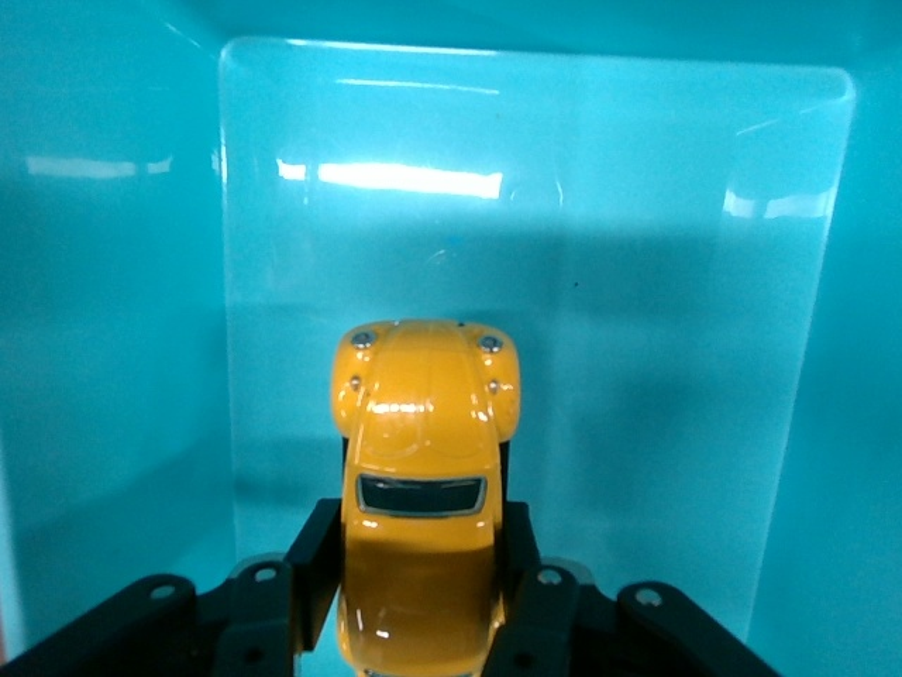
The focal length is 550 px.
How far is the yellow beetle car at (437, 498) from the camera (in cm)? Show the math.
Physical size: about 3.8 cm
Edges: (343, 498), (502, 498)
Size in the image = 502 - 343 = 159 px
Depth = focal length * physical size / size in the image = 550 * 3.8 / 159 = 13.1 cm
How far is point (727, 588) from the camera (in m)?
0.236
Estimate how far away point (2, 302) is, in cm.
12.5
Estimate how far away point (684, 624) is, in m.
0.100
